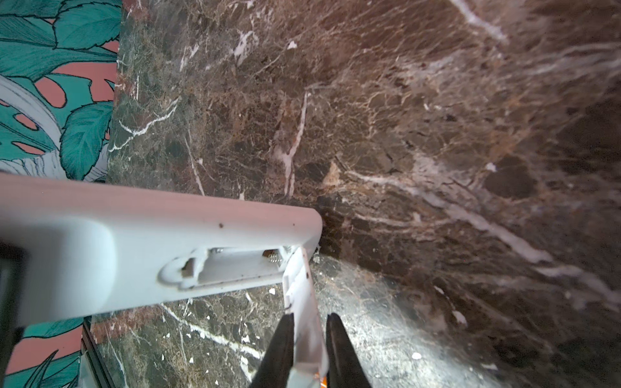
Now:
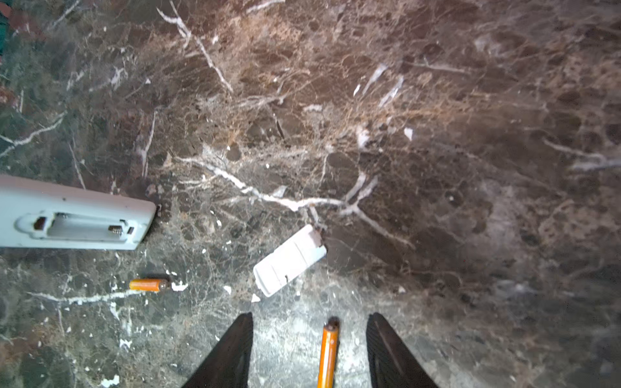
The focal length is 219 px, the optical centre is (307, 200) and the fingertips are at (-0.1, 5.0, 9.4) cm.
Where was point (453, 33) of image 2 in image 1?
out of view
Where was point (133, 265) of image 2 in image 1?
[272, 321]
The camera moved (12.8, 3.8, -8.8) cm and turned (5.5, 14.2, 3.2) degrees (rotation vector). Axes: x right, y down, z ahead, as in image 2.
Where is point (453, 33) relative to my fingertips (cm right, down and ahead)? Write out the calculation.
In image 1: out of view, so can't triangulate
Depth ~ 14.4 cm
Right of the camera ~ 9.6 cm
Down from the camera ~ -10.4 cm
From the fingertips = (right, down, depth) - fingertips = (9.6, -10.4, 14.4) - (-0.1, 5.0, 9.4) = (9.7, -15.4, 5.0) cm
If I closed now, would that point be between the fingertips? no
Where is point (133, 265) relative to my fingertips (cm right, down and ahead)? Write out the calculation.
In image 1: (272, 321)
Lens distortion: small
Corrected for the turn = (272, 321) rotated by (-5.5, -14.2, -3.2) degrees = (217, 364)
Parallax in y = 364 - 265 = 99 px
Pixels from centre = 364 - 200 = 164 px
Depth = (focal length * move down - pixels from centre * move ahead) / parallax = (219 * 3.8 - 164 * (-8.8)) / 99 = (832.2 - (-1443.2)) / 99 = 2275.4 / 99 = 23.0 cm
Right of the camera ~ -18.5 cm
Down from the camera ~ 6.4 cm
From the fingertips = (right, down, depth) - fingertips = (-18.5, 6.4, 23.0) - (-0.1, 5.0, 9.4) = (-18.4, 1.4, 13.6) cm
If I closed now, would that point be between the fingertips? no
